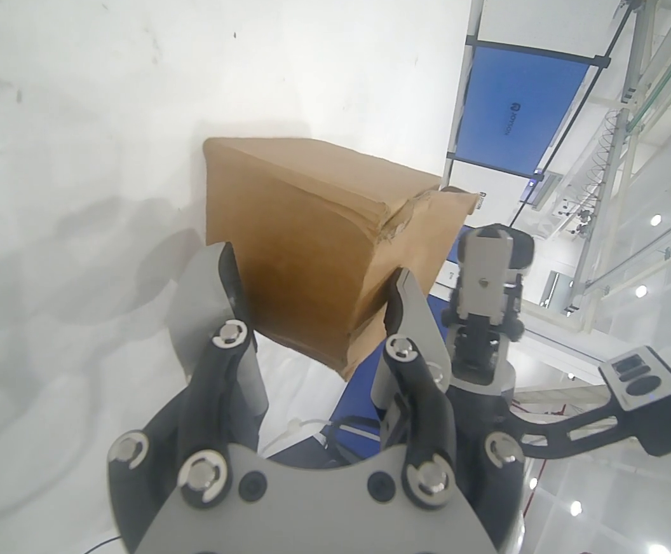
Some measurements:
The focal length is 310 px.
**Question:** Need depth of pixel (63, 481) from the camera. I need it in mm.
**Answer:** Its depth is about 116 mm.

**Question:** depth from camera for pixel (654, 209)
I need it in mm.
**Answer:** 4997 mm, roughly.

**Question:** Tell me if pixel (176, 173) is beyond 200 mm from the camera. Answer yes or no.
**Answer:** No.

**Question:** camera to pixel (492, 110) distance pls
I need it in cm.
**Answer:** Roughly 318.9 cm from the viewpoint.

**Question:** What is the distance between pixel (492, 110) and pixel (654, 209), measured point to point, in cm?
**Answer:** I'd say 424.0 cm.

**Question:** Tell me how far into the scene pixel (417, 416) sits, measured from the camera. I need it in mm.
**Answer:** 72 mm from the camera.

